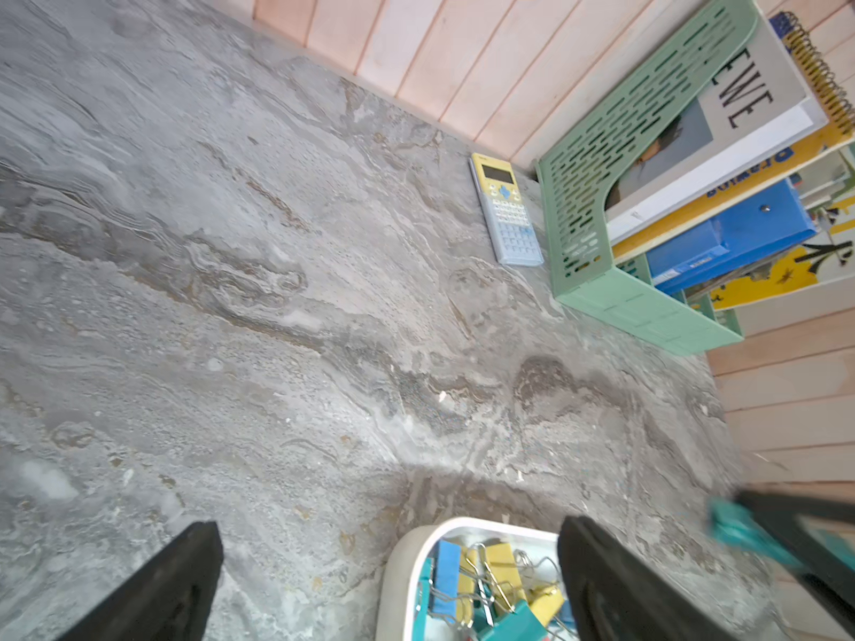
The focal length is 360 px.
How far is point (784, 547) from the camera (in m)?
0.165
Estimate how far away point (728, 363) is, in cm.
69.2
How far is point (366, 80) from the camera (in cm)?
49.8
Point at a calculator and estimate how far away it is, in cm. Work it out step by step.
Location: (514, 241)
Endpoints: (485, 156), (522, 265)
Apparent span = √((522 − 485)² + (265 − 156)²) = 115 px
Real span ≈ 16.1 cm
Depth = focal length × real span ÷ apparent span = 360 × 16.1 ÷ 115 = 50.4 cm
